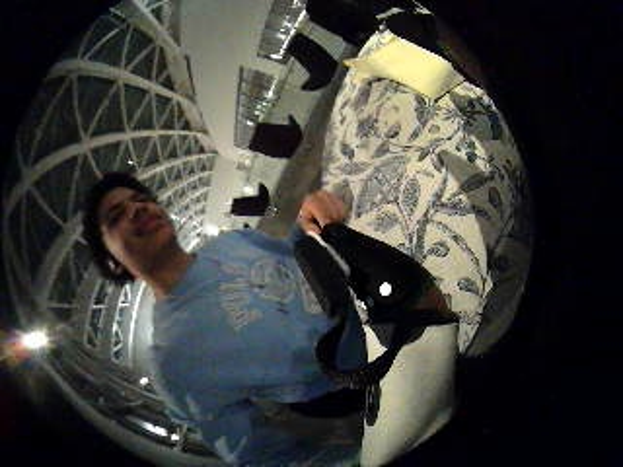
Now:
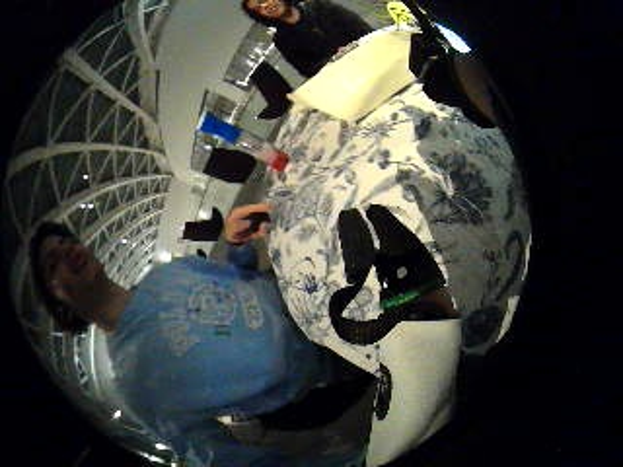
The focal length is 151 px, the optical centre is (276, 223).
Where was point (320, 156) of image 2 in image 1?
[396, 132]
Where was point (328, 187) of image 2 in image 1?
[410, 171]
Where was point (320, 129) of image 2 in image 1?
[390, 101]
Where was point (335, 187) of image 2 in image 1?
[420, 172]
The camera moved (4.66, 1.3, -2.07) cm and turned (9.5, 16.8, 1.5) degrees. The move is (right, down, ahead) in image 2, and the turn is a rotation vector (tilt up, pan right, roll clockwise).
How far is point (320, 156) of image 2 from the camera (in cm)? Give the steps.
In image 1: (396, 132)
Lens distortion: too large to triangulate
Estimated depth: about 28.1 cm
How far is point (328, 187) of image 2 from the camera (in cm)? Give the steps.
In image 1: (410, 171)
Lens distortion: too large to triangulate
Estimated depth: about 23.5 cm
